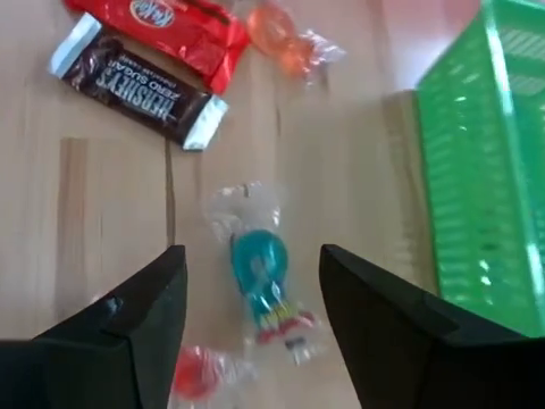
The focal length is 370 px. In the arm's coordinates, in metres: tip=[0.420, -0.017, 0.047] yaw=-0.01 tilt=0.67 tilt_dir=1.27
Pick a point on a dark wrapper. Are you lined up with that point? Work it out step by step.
Dark wrapper: at (108, 73)
Spot straight below the gripper: (225, 279)
Offset right in the picture ≈ -0.055 m
Offset up in the picture ≈ 0.085 m
Picture right, in the arm's axes = (cos(yaw), sin(yaw)) = (cos(-0.01), sin(-0.01)) = (1.000, -0.010)
Picture up, in the arm's axes = (-sin(yaw), cos(yaw)) = (0.010, 1.000)
Move = offset right * picture right + offset up * picture up = -0.055 * (1.000, -0.010) + 0.085 * (0.010, 1.000) = (-0.054, 0.086) m
New position = tip + move = (0.420, -0.017) + (-0.054, 0.086) = (0.366, 0.069) m
Length of the move = sqrt((-0.054)^2 + 0.086^2) = 0.102 m
Lined up (within 0.02 m)? 0.102 >= 0.02, so no
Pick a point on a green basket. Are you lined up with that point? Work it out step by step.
Green basket: at (486, 115)
Spot straight below the gripper: (225, 279)
Offset right in the picture ≈ 0.102 m
Offset up in the picture ≈ 0.067 m
Picture right, in the arm's axes = (cos(yaw), sin(yaw)) = (cos(-0.01), sin(-0.01)) = (1.000, -0.010)
Picture up, in the arm's axes = (-sin(yaw), cos(yaw)) = (0.010, 1.000)
Move = offset right * picture right + offset up * picture up = 0.102 * (1.000, -0.010) + 0.067 * (0.010, 1.000) = (0.103, 0.066) m
New position = tip + move = (0.420, -0.017) + (0.103, 0.066) = (0.523, 0.049) m
Length of the move = sqrt(0.103^2 + 0.066^2) = 0.122 m
Lined up (within 0.02 m)? 0.122 >= 0.02, so no
